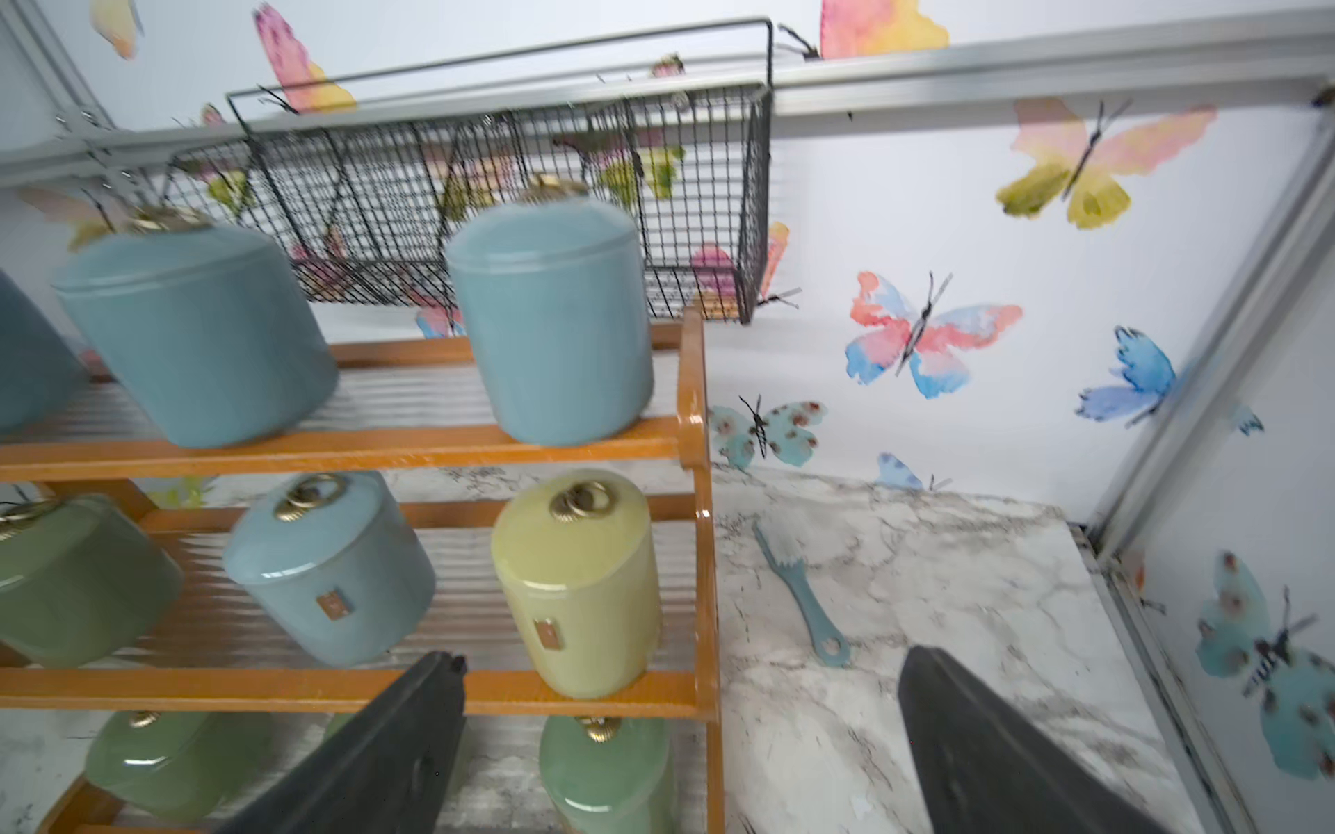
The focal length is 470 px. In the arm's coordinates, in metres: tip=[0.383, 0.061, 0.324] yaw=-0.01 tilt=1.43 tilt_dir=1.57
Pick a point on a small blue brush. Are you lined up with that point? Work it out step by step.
Small blue brush: at (795, 577)
Spot straight below the gripper: below the picture
Offset right in the picture ≈ 0.102 m
Offset up in the picture ≈ 0.255 m
Picture right, in the arm's axes = (cos(yaw), sin(yaw)) = (cos(-0.01), sin(-0.01)) = (1.000, -0.010)
Picture up, in the arm's axes = (-sin(yaw), cos(yaw)) = (0.010, 1.000)
Move = offset right × picture right + offset up × picture up = 0.102 × (1.000, -0.010) + 0.255 × (0.010, 1.000) = (0.105, 0.254) m
Goal = tip + move = (0.383, 0.061) + (0.105, 0.254) = (0.488, 0.315) m
Distance to move = √(0.105² + 0.254²) = 0.275 m
Lined up (within 0.02 m)? 0.275 ≥ 0.02, so no
